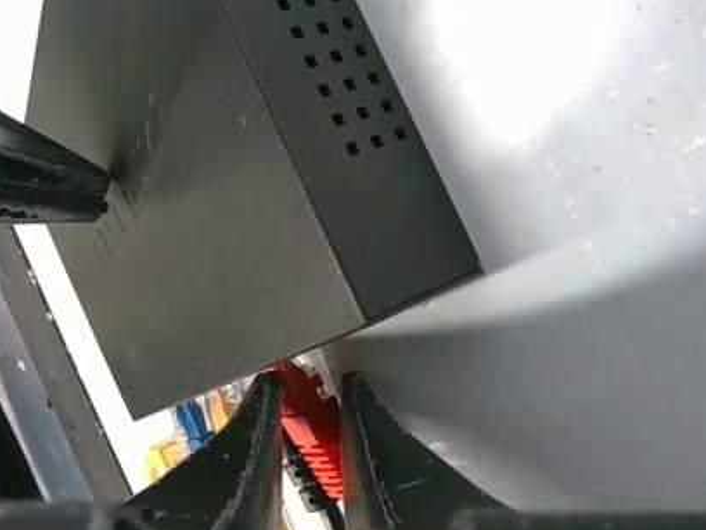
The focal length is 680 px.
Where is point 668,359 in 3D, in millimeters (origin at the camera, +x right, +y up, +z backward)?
(41, -12, -89)

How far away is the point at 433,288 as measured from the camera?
106 mm

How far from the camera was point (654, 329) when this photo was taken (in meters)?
0.090

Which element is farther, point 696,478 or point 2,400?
point 2,400

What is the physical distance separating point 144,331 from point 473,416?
10.0cm

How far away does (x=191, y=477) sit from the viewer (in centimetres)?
8.5

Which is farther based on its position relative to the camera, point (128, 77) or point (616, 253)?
point (128, 77)

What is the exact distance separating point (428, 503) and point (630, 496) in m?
0.042

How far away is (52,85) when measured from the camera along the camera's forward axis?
17.8cm

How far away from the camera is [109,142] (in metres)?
0.158

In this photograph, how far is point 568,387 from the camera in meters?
0.104

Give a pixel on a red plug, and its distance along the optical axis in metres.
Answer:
[315, 420], 0.148 metres

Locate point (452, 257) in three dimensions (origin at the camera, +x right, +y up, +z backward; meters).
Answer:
(0.016, 0.001, -0.109)

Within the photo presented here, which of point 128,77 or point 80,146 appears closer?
point 128,77

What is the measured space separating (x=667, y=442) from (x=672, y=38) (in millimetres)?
53

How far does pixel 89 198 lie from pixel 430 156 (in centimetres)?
8.5

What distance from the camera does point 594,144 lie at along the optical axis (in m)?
0.089

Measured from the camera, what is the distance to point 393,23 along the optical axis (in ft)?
0.359
